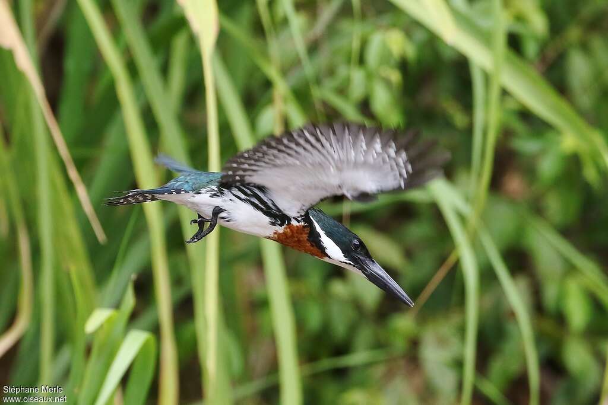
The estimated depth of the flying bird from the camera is 107.6 centimetres.
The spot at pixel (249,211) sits 110.7 centimetres from the camera.
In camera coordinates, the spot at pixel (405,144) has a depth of 110.9 centimetres.
